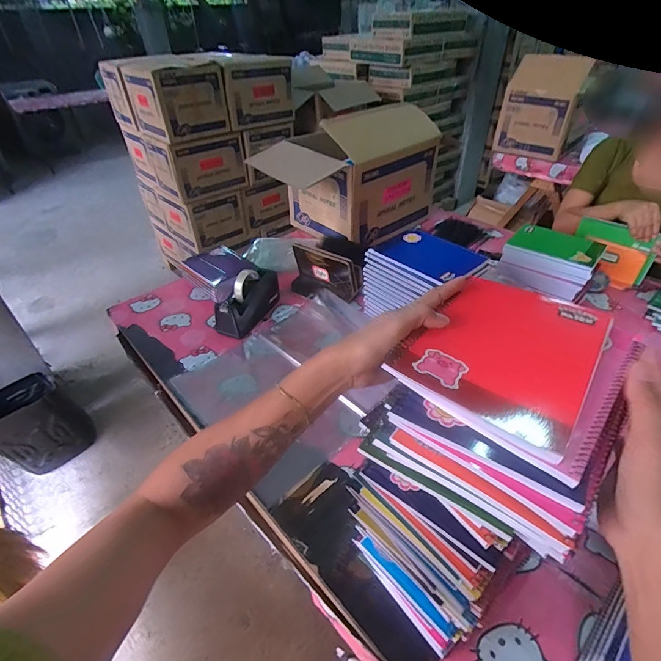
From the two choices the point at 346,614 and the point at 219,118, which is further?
the point at 219,118

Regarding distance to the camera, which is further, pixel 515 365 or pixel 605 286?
pixel 605 286

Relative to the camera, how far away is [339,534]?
613 millimetres

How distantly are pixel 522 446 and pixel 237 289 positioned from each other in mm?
864

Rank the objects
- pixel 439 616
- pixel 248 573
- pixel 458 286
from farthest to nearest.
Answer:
pixel 248 573, pixel 439 616, pixel 458 286

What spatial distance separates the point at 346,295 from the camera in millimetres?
1141

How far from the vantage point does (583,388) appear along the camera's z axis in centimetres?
32.4

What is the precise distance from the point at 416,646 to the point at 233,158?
99.03 inches

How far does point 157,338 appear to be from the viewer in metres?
1.045

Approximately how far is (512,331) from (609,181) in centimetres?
125.4

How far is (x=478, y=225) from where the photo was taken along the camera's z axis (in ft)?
4.860

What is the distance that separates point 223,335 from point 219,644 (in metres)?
1.047

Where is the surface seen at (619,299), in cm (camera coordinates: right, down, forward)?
(81.2, -8.8, 109.8)

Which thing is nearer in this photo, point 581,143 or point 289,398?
point 289,398

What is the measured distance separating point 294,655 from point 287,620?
0.324 ft

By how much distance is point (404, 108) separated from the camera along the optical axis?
127.8 centimetres

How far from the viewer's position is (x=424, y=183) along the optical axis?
144.4cm

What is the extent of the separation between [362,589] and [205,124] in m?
2.394

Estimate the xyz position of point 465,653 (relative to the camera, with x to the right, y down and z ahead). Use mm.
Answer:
(174, 416, 504)

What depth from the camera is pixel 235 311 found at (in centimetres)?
99.9

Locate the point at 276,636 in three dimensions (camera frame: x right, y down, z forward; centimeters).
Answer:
(-17.8, 100.9, 129.1)

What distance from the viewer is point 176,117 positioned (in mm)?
2115

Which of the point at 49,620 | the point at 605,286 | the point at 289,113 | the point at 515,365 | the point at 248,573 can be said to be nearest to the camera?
the point at 49,620
